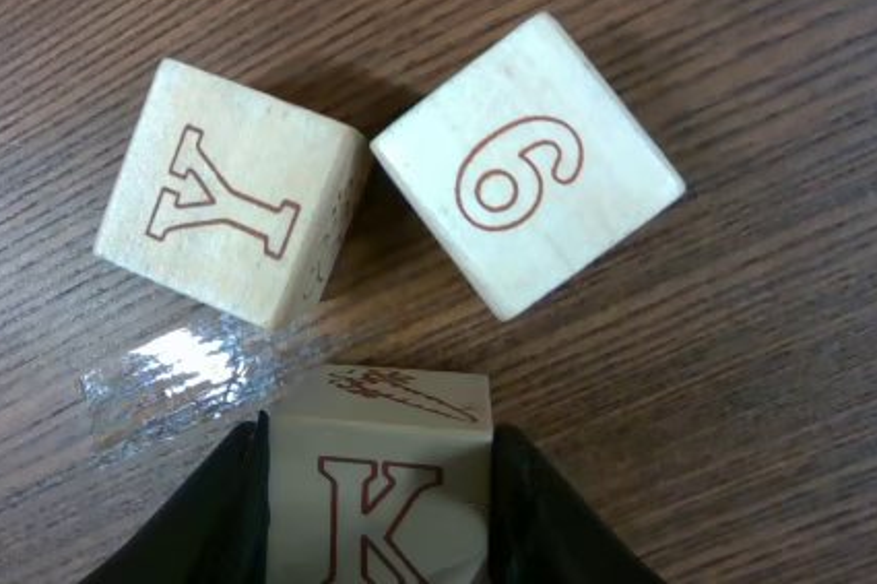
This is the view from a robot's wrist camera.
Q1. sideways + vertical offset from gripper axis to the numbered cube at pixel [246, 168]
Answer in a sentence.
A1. To center the numbered cube at pixel [246, 168] on the tool axis, the gripper moves 1.8 cm left and 3.8 cm up.

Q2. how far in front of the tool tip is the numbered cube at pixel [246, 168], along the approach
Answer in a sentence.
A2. In the pointing direction, the distance still to close between the jaws and the numbered cube at pixel [246, 168] is 1.4 cm.

